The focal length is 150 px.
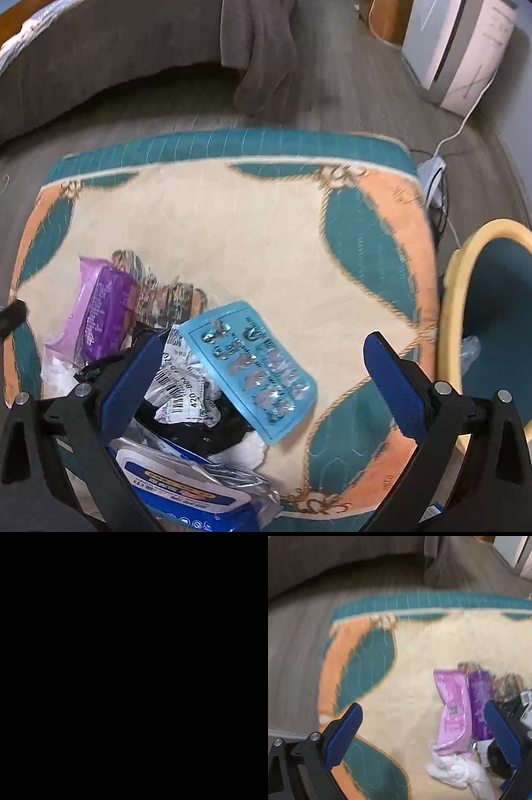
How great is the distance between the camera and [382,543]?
0.476 meters

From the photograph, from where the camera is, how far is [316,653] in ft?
1.724

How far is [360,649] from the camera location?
23.2 cm

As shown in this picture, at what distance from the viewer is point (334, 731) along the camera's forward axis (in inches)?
3.08

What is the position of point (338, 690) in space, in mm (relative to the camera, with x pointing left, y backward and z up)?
(91, -210, -32)

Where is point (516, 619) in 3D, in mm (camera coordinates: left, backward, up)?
(-229, -229, 96)

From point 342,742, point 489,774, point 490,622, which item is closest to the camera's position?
point 342,742

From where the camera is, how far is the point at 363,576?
69.6 cm

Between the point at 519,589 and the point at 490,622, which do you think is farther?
the point at 519,589

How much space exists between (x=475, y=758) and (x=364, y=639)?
0.237 metres

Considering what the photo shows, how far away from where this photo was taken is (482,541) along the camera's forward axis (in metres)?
0.936

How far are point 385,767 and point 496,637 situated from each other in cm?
26.4

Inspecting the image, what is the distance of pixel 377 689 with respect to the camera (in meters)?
0.208

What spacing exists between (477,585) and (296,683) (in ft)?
3.013

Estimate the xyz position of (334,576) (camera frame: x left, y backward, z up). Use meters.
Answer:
(0.408, -0.730, 0.525)

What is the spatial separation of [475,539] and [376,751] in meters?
1.702

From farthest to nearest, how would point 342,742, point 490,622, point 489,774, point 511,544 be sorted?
point 511,544 > point 490,622 > point 489,774 > point 342,742

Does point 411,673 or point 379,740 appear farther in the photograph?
point 411,673

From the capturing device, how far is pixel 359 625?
0.804 feet

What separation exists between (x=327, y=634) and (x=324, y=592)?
31.4cm

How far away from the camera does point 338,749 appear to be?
7.5 centimetres

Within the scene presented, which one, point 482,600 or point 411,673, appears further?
point 482,600

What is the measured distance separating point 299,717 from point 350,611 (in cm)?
41.9
